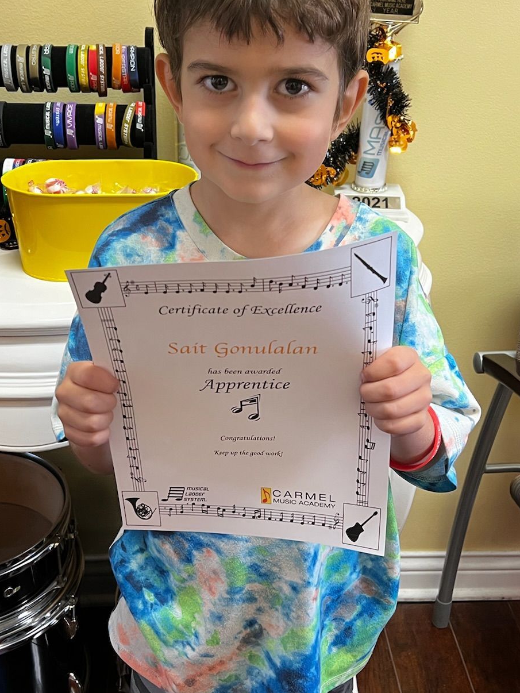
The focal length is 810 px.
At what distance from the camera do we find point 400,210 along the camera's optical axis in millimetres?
1287

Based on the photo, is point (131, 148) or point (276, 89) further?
point (131, 148)

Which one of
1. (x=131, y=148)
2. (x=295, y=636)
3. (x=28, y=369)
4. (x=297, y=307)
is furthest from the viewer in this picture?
(x=131, y=148)

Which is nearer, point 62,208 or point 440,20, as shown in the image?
point 62,208

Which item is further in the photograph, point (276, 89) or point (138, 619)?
point (138, 619)

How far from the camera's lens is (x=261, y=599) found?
845 millimetres

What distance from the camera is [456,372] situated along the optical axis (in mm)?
821

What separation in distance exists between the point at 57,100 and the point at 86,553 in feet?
2.85

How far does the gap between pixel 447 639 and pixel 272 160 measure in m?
1.24

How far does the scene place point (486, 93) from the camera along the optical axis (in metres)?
1.31

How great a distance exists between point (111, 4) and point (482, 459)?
38.2 inches

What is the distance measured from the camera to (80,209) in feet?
3.43

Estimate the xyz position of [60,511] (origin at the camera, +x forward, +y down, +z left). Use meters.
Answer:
(1.31, 0.27, 0.33)

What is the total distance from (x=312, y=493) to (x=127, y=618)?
31 cm

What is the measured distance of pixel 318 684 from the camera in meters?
0.87

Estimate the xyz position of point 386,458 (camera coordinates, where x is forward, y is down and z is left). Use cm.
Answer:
(73, 10, -11)

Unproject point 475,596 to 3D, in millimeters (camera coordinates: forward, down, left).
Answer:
(1724, 526, -451)

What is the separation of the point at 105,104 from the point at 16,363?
41 cm

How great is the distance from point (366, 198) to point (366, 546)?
2.24ft

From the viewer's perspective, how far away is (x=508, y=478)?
163cm

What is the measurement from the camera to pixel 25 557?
1.20 meters

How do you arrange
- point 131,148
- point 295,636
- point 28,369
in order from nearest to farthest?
point 295,636 < point 28,369 < point 131,148

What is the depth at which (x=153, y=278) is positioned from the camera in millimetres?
650
